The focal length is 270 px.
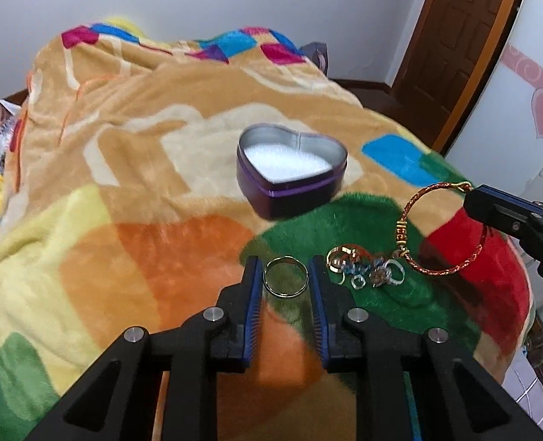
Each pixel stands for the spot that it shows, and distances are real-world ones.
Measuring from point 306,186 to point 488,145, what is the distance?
115.9 centimetres

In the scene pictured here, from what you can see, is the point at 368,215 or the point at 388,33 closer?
the point at 368,215

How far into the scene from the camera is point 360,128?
1.047 feet

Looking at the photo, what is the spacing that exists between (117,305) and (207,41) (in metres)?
0.81

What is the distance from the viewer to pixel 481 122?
0.84 metres

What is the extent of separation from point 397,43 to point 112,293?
2.39 metres

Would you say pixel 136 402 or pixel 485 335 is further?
pixel 485 335

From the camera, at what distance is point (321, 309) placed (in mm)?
86

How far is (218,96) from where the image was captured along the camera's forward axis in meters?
0.30

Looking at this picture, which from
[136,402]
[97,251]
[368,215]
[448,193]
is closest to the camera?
[136,402]

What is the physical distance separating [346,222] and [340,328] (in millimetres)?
145

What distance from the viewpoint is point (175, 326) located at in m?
0.12

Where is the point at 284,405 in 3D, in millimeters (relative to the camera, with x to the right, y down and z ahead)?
(5, 93, 109)

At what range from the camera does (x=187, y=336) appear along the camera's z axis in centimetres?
7.2

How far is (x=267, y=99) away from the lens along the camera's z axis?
12.62 inches

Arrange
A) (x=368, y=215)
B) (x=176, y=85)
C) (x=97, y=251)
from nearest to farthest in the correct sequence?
(x=97, y=251), (x=368, y=215), (x=176, y=85)

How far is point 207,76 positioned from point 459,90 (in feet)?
6.04

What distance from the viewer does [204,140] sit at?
26.2 cm

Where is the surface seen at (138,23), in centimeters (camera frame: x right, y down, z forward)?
(-70.5, -97.6, 94.7)

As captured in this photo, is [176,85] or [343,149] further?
[176,85]

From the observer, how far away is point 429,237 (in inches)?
8.20

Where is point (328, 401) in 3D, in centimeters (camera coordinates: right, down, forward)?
(2.8, 9.7, 11.5)

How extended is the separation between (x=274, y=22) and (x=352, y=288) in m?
1.61
